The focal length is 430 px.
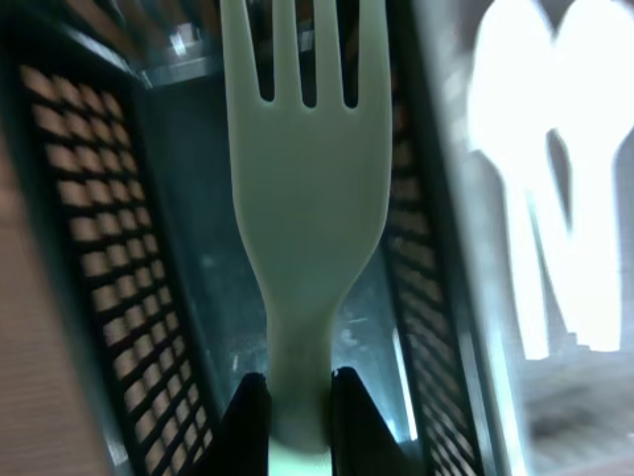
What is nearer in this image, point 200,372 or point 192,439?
point 192,439

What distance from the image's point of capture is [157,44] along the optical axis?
0.18 metres

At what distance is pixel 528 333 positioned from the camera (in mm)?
226

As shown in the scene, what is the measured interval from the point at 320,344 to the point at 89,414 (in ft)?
0.66

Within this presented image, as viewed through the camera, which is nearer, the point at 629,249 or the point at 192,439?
the point at 192,439

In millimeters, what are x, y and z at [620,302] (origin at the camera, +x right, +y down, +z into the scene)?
(161, 34, 225)

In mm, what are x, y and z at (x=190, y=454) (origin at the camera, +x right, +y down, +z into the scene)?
(-53, 91, 180)

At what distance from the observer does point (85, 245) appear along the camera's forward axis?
143 mm

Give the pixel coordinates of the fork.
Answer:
(304, 172)

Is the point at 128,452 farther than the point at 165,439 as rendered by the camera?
No

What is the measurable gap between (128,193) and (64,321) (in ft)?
0.21

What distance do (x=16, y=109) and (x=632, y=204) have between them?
271 mm

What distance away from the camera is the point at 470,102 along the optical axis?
0.21 metres

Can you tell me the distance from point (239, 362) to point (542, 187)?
0.18 metres

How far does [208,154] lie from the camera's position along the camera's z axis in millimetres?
204

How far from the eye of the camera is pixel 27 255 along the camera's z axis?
214mm

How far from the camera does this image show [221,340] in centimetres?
21.7

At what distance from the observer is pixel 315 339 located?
0.08 metres
